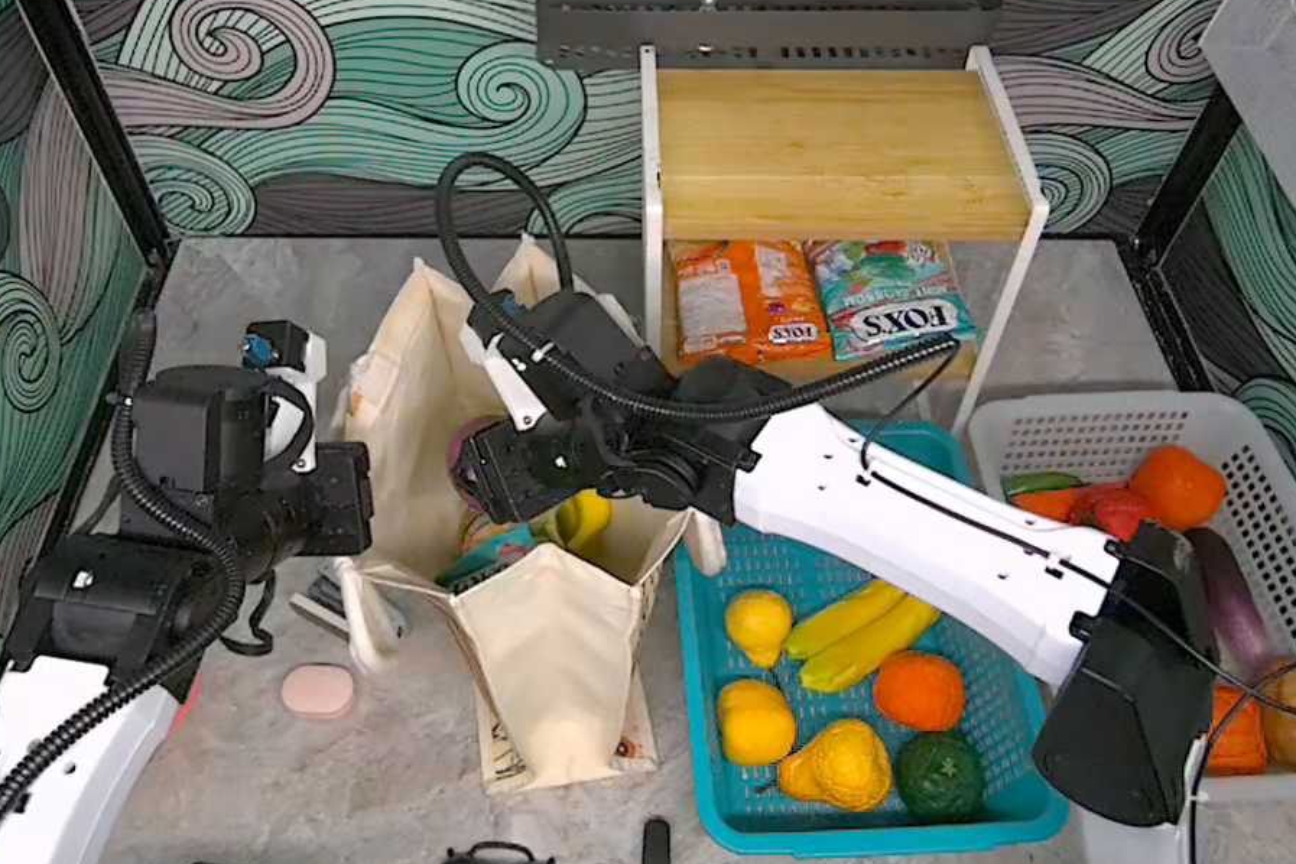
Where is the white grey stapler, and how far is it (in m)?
(321, 598), 0.924 m
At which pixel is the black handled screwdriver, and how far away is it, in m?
(655, 856), 0.799 m
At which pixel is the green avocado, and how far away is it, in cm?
(938, 779), 79.0 cm
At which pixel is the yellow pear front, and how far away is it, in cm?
(847, 765), 79.4 cm
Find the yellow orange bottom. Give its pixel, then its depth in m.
(756, 726), 0.820 m
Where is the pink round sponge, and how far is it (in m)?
(305, 691), 0.875 m
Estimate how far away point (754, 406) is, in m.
0.564
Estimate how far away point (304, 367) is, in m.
0.657
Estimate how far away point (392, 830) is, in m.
0.824
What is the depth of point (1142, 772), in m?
0.473
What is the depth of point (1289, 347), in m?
1.043
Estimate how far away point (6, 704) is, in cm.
45.4
